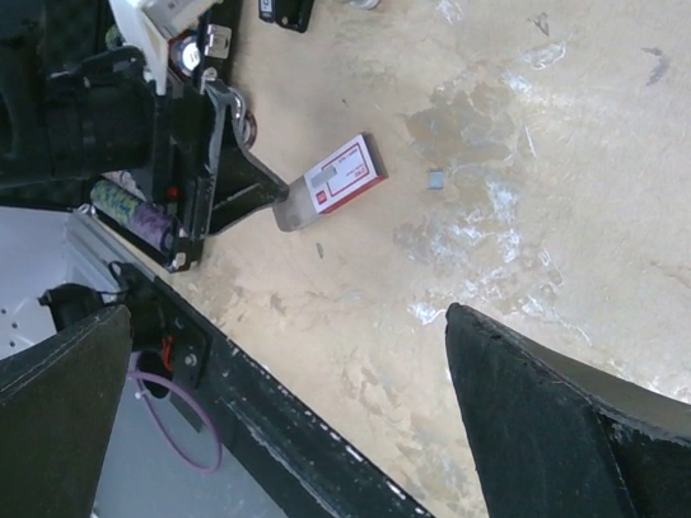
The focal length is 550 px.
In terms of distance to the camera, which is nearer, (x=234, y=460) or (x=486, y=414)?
(x=486, y=414)

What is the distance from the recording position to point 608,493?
76 mm

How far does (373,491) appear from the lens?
0.46 m

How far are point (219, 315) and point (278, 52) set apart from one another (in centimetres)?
27.3

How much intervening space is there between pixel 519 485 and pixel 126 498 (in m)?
0.79

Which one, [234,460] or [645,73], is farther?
[234,460]

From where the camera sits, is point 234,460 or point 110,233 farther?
point 110,233

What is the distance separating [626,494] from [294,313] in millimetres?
444

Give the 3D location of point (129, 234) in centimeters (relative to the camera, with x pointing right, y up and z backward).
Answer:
(-25.4, 2.8, -62.3)

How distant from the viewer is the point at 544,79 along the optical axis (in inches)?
13.61

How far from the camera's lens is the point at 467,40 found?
1.230ft

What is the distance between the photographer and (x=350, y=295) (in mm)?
462

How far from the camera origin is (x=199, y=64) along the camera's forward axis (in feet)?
1.67

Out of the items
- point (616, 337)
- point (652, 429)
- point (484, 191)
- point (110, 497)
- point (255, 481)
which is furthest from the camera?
point (110, 497)

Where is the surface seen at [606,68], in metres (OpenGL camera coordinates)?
(0.145, 0.107, -0.323)

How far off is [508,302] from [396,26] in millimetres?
214

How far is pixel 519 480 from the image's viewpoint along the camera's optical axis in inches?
4.10

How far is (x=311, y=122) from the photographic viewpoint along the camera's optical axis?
0.47 meters

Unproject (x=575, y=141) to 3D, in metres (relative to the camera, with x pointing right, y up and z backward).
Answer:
(0.134, 0.069, -0.338)

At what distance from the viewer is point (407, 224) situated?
16.51 inches

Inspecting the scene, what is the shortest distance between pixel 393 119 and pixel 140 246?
0.34 metres

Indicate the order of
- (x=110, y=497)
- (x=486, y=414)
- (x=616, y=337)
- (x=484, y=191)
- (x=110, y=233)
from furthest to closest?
(x=110, y=497) > (x=110, y=233) > (x=484, y=191) > (x=616, y=337) > (x=486, y=414)

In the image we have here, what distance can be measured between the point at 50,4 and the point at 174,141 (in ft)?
1.44
